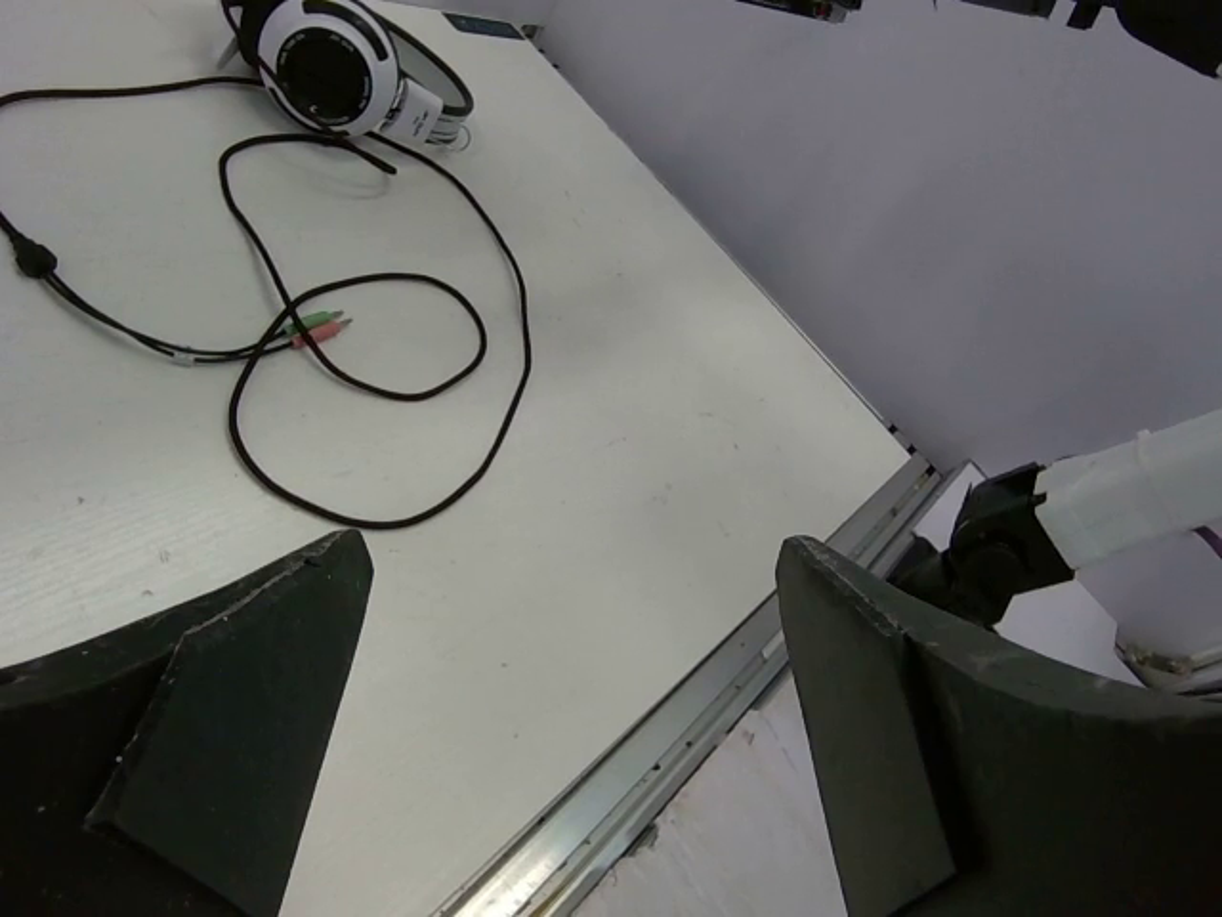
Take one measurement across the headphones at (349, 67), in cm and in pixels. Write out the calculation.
Actual size ~ 19.5 cm
Opposite edges: (227, 52), (462, 82)
Apparent size = sqrt((462 - 227)**2 + (82 - 52)**2) = 237 px
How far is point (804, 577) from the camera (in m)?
0.131
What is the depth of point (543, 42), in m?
0.961
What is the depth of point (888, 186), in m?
0.767
